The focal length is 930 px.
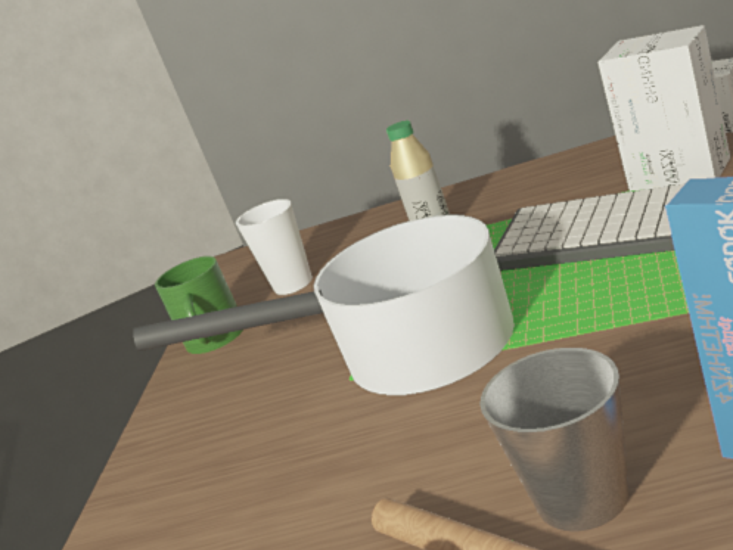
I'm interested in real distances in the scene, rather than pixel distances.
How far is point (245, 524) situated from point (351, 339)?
184 mm

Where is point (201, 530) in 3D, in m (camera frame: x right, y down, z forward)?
(-0.133, 0.206, 0.757)

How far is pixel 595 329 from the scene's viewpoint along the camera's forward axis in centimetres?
81.7

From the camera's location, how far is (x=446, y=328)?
31.50 inches

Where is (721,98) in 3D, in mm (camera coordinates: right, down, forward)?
(425, -212, 1090)

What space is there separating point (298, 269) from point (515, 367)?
0.523 m

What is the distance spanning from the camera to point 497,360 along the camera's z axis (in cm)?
82.9

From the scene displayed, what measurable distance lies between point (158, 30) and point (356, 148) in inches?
13.40

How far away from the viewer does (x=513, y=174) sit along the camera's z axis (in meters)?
1.228

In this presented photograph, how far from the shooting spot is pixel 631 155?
1030 millimetres

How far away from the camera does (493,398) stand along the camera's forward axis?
623 millimetres

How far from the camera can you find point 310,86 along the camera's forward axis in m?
1.402

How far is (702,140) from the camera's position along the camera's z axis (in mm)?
977
